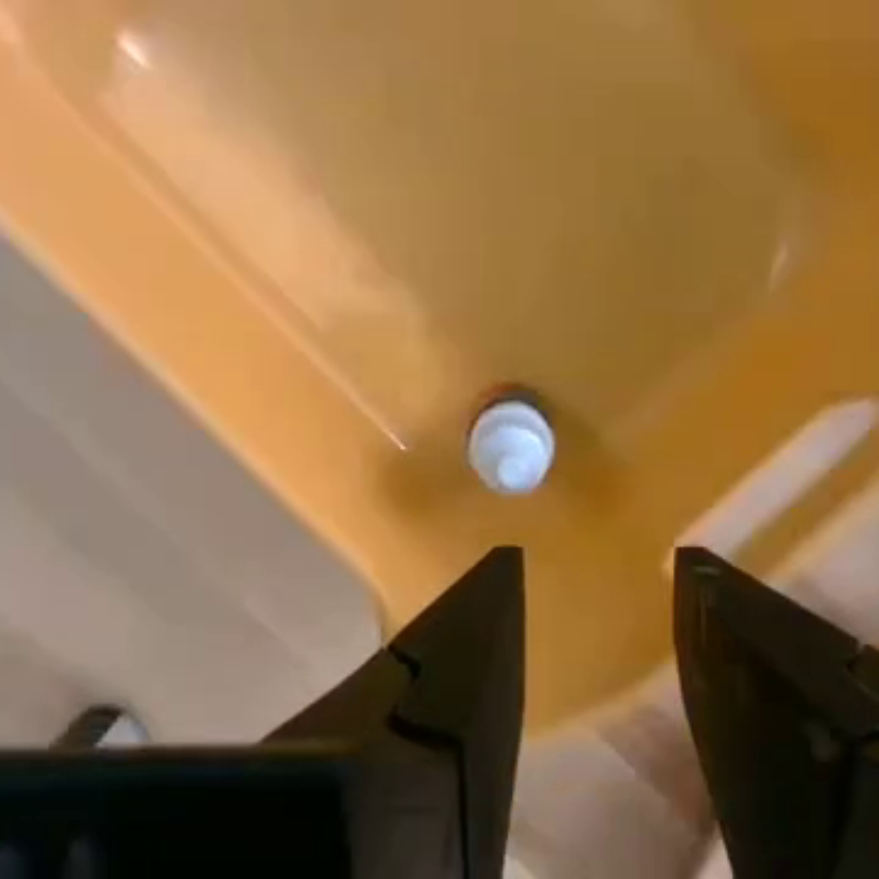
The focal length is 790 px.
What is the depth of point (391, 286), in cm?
19.3
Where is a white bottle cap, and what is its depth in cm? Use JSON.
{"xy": [509, 438], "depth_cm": 18.2}
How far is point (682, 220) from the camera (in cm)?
19.2
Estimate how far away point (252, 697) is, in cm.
21.3
